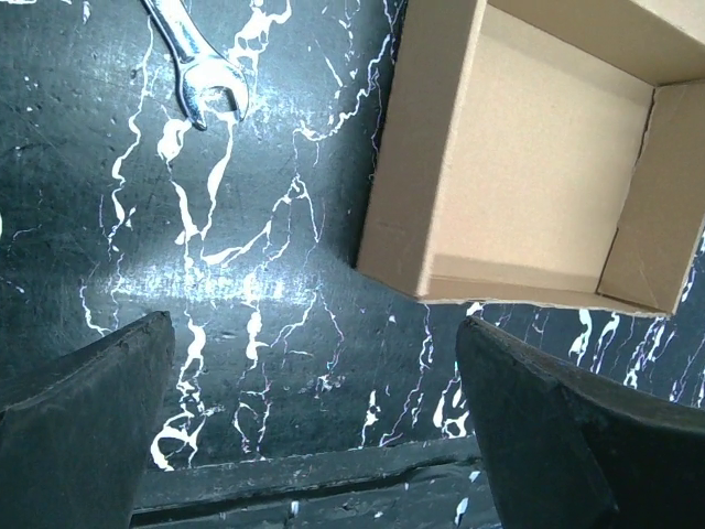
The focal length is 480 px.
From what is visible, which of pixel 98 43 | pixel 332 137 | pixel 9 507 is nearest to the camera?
pixel 9 507

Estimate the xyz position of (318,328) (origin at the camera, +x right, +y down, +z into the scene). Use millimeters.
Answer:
(-21, 40, 297)

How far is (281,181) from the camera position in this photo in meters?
0.264

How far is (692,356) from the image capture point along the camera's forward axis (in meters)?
0.557

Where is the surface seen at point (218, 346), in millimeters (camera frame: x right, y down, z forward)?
(-76, 47, 266)

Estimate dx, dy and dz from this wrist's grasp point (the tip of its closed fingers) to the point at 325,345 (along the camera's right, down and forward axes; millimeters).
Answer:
(-5, 32, 154)

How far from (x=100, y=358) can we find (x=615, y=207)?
0.427m

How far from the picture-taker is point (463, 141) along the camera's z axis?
320mm

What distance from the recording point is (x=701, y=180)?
14.85 inches

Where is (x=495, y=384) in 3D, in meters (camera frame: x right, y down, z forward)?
(0.035, 0.030, 0.121)

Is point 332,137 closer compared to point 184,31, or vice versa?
point 184,31

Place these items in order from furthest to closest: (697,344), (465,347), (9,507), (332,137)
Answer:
1. (697,344)
2. (332,137)
3. (465,347)
4. (9,507)

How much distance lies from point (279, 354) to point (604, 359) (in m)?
0.339

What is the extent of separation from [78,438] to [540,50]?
1.170ft

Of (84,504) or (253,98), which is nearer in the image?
(84,504)

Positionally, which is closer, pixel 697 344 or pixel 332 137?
pixel 332 137

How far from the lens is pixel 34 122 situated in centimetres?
19.9

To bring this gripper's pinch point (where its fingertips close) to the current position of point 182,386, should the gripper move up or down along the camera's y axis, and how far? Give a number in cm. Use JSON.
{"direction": "down", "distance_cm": 4.9}

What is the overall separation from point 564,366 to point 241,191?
191 millimetres

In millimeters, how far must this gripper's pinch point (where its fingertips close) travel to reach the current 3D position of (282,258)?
130

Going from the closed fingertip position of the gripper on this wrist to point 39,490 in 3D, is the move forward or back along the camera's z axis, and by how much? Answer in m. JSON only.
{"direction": "back", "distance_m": 0.073}

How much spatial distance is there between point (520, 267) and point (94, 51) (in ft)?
1.023

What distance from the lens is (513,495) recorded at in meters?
0.109

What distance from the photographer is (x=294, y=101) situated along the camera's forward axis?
0.257 m

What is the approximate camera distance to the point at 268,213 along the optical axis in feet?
0.865

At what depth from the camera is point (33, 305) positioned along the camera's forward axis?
214 millimetres

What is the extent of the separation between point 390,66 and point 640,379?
43.0cm
